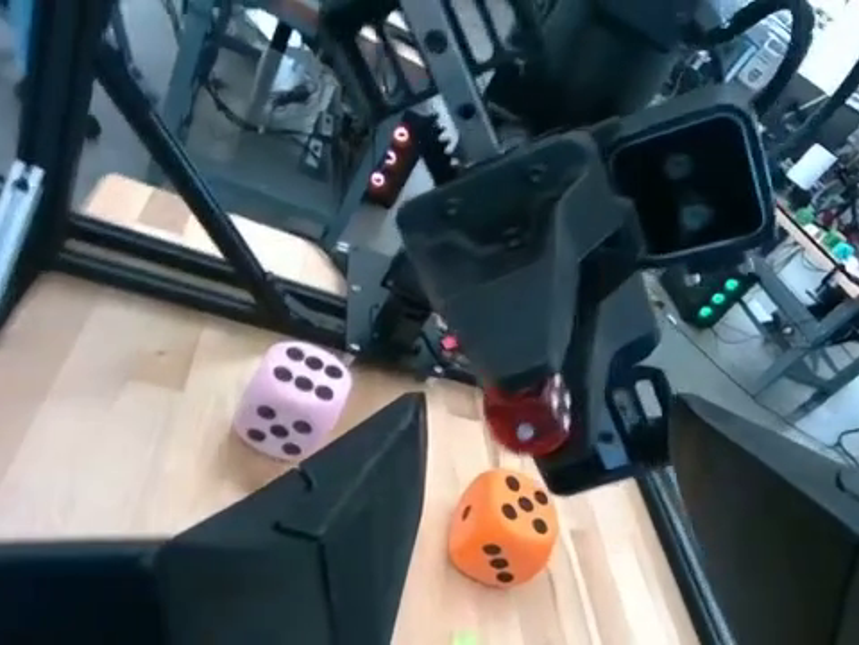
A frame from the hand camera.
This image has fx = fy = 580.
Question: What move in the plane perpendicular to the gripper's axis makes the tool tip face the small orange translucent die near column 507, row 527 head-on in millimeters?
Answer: 8 mm left, 297 mm down

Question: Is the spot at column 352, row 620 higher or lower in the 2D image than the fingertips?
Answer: lower

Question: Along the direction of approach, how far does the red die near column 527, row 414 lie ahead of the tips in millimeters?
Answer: 16 mm

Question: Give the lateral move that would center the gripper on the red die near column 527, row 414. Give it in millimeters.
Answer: 5 mm left

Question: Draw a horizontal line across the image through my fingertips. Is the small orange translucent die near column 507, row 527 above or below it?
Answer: below

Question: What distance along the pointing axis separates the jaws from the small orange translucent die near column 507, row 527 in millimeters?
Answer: 322 mm

